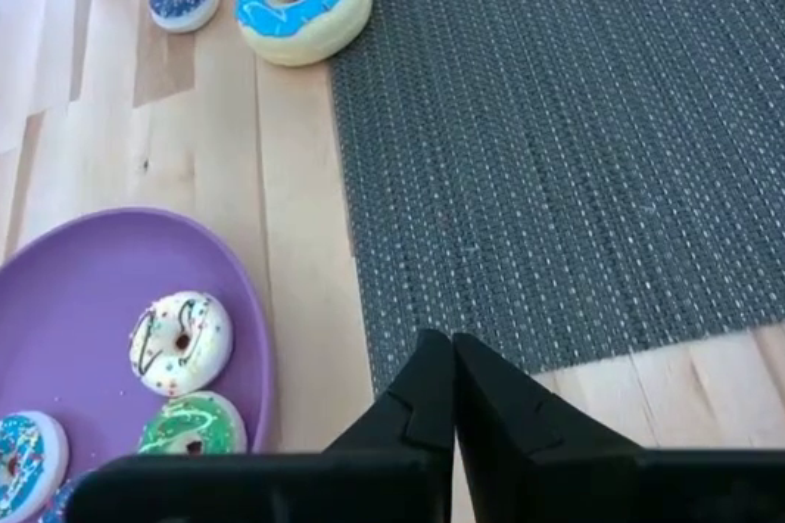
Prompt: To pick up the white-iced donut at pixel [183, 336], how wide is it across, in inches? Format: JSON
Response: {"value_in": 1.8}

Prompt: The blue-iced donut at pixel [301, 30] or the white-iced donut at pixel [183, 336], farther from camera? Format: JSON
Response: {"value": "blue-iced donut"}

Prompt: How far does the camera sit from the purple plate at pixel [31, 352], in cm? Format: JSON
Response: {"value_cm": 24.6}

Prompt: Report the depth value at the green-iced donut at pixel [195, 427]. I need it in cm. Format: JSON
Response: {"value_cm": 19.5}

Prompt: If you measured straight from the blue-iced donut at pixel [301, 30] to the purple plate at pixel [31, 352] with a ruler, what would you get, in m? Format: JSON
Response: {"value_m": 0.222}

